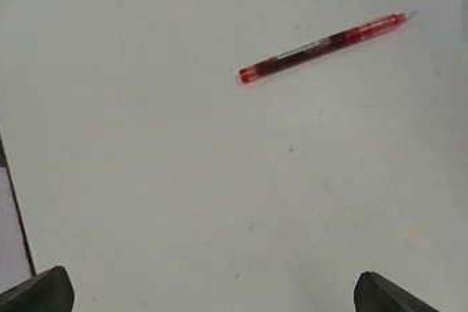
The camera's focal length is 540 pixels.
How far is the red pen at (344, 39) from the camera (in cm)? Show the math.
Actual span ≈ 12.4 cm
Opposite edges: (240, 77), (414, 14)
Span in the image = √((414 - 240)² + (77 - 14)²) = 185 px
Distance from the camera = focal length × actual span / span in the image = 540 × 12.4 / 185 = 36.2 cm
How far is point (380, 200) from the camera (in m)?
0.32
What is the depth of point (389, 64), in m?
0.35
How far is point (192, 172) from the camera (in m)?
0.37
